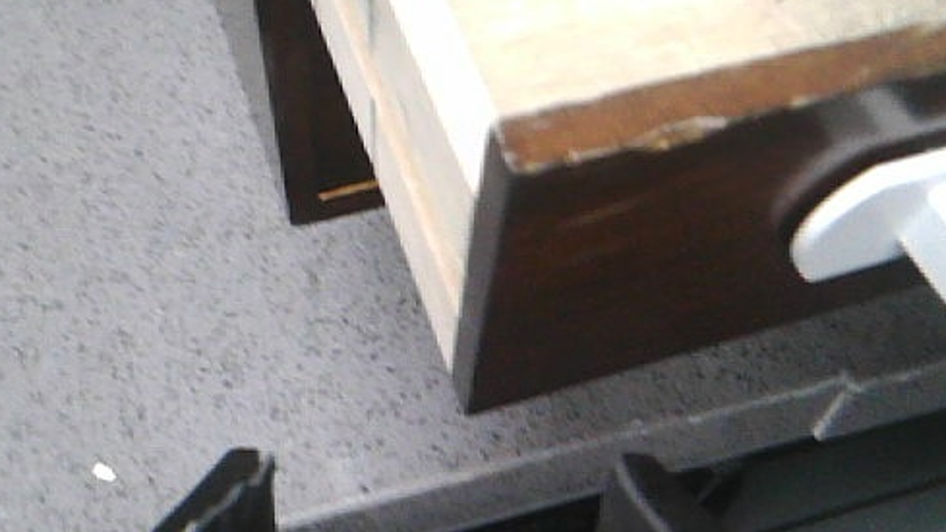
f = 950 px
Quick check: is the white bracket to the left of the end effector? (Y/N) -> N.
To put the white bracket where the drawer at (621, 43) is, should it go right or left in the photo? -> Left.
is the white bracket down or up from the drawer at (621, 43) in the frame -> Down.
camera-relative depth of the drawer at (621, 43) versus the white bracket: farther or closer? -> Farther.
